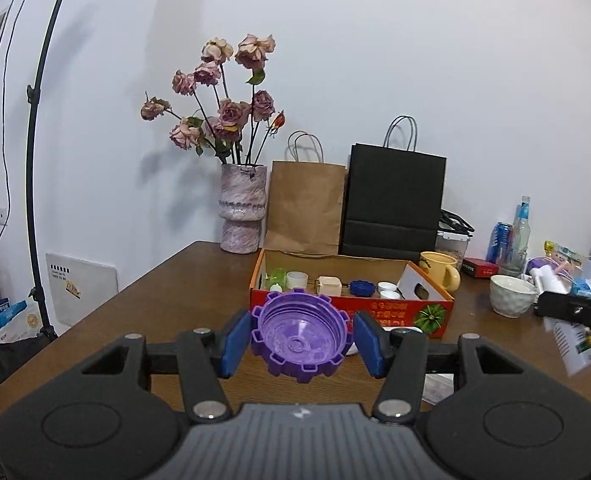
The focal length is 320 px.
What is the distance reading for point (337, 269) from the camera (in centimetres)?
68.6

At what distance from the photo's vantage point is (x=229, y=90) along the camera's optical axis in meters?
0.868

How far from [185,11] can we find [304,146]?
0.644 metres

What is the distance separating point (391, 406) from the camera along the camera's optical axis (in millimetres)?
61

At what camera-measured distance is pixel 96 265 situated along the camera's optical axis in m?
1.039

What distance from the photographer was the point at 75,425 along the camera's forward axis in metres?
0.045

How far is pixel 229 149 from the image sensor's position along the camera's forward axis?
0.795 metres

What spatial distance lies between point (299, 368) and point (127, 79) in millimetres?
1131

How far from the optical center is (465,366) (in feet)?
0.242

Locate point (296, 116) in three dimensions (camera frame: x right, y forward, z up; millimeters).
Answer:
(2, 870, 360)

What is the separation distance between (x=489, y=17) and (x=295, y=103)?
757 mm

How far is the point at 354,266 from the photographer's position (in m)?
0.685

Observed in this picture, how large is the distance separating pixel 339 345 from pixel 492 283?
61.1 centimetres

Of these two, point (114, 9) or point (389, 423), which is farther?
point (114, 9)

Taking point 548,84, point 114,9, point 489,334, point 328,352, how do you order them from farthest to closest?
1. point 114,9
2. point 548,84
3. point 489,334
4. point 328,352

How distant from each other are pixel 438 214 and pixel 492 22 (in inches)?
28.57

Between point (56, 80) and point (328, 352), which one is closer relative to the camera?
point (328, 352)

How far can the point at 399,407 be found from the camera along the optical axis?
6.0 centimetres

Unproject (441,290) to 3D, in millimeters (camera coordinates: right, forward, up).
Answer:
(258, 514, -90)

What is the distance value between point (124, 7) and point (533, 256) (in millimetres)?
1761

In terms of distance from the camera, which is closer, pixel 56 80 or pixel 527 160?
pixel 527 160

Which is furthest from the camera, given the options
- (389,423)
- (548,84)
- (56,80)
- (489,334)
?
(56,80)

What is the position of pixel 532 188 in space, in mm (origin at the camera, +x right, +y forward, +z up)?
(797, 837, 175)
